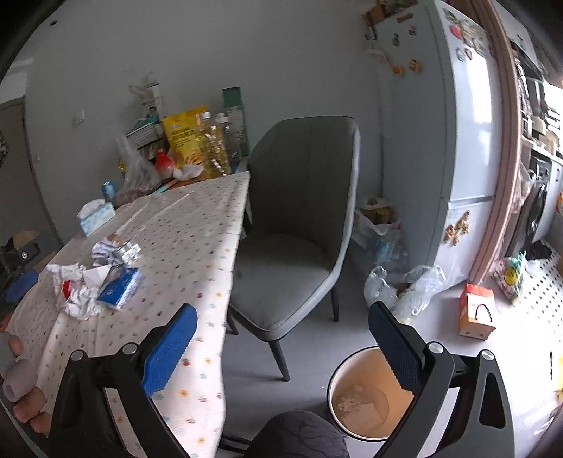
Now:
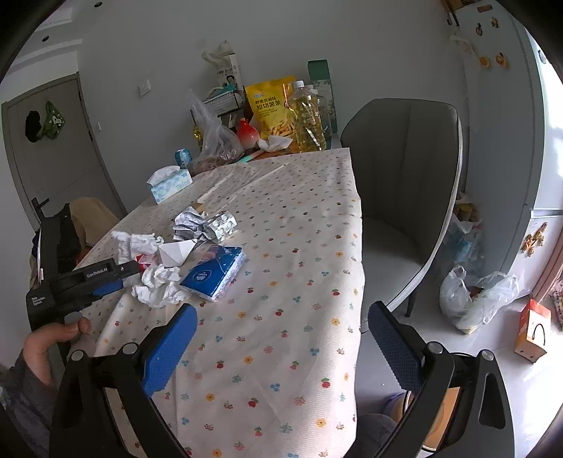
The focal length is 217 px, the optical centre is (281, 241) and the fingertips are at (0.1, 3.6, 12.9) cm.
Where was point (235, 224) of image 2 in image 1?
[139, 250]
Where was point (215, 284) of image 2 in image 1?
[118, 297]
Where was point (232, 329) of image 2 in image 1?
[129, 329]
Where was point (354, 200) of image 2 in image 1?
[235, 219]
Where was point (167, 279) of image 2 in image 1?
[88, 297]
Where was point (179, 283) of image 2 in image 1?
[96, 299]
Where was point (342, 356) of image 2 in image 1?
[202, 343]
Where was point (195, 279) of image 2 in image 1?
[106, 294]
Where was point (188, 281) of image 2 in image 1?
[102, 296]
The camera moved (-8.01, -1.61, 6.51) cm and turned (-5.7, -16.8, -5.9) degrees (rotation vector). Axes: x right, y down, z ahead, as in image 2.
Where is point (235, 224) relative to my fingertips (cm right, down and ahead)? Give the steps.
Same point in image 1: (139, 250)
Lens distortion: too large to triangulate
Estimated depth ≈ 32.7 cm
Right of the camera = (x − centre x) × depth ÷ focal length = (235 − 281) × 32.7 ÷ 217 = -6.9 cm
Down from the camera = (y − centre y) × depth ÷ focal length = (224 − 241) × 32.7 ÷ 217 = -2.6 cm
From the fingertips = (right, down, depth) − fingertips = (-6.9, -2.6, 32.7) − (0.1, 3.6, 12.9) = (-7.0, -6.2, 19.8) cm
Between the fingers? no
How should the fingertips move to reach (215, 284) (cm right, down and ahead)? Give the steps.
Same point in image 1: (118, 297)
Lens distortion: too large to triangulate
Estimated depth ≈ 21.9 cm
Right of the camera ≈ -7.0 cm
Down from the camera ≈ 4.6 cm
From the fingertips = (right, down, depth) − fingertips = (-7.0, 4.6, 21.9) − (0.1, 3.6, 12.9) = (-7.1, 1.0, 9.0) cm
Between the fingers? no
